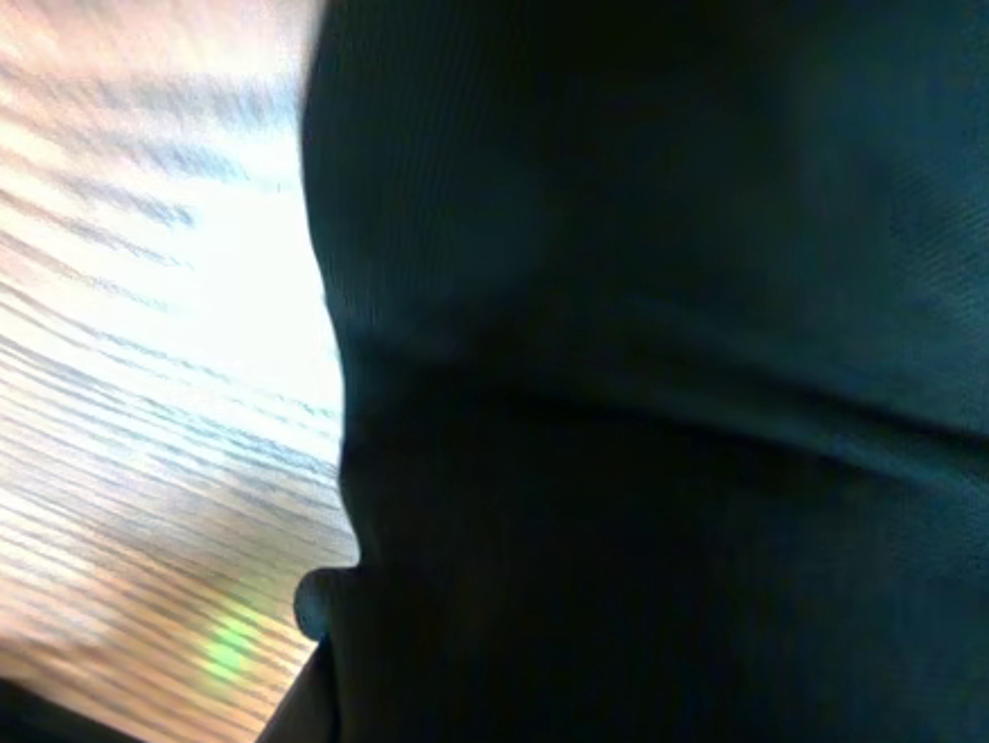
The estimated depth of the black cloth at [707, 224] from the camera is 9.3 cm.
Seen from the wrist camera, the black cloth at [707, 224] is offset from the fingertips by 4.2 cm to the right.
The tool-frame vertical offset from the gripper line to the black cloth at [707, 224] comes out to 5.2 cm up.
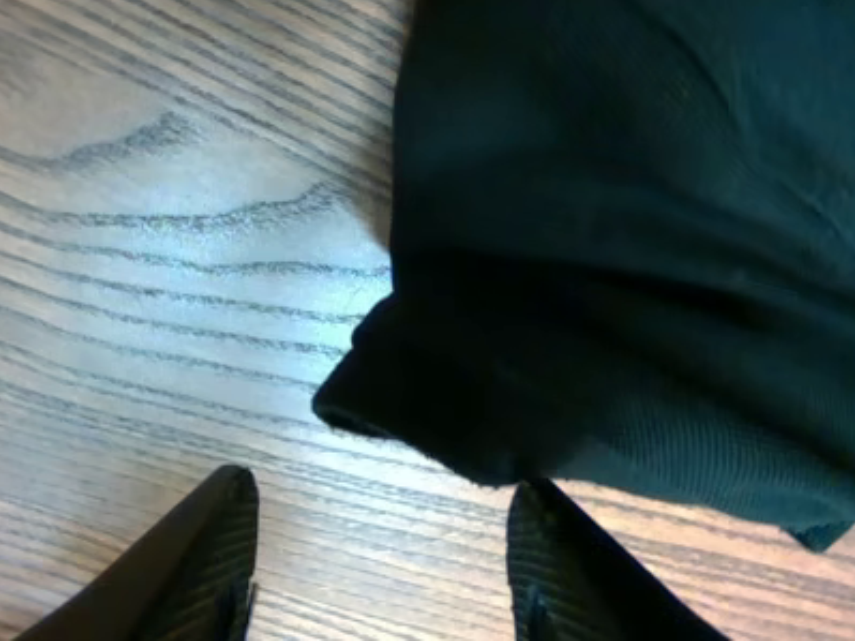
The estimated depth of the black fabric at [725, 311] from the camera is 13.9 cm.
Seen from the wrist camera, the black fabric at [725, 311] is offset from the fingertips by 6.8 cm to the right.
